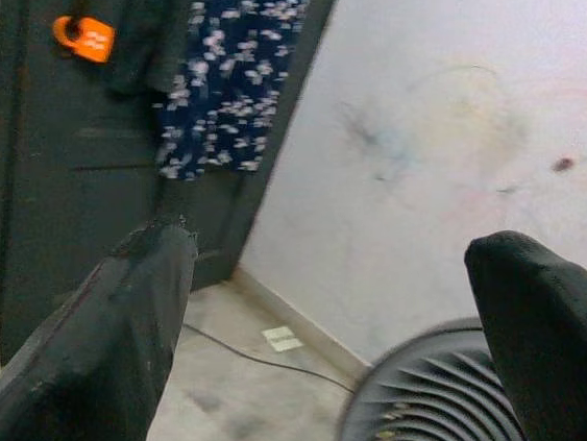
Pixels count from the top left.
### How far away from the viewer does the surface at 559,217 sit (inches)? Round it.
39 inches

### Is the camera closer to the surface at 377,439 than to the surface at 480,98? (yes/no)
Yes

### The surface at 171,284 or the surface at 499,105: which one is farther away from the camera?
The surface at 499,105

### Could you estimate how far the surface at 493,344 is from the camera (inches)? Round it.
4 inches

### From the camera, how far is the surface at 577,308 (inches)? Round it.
3 inches

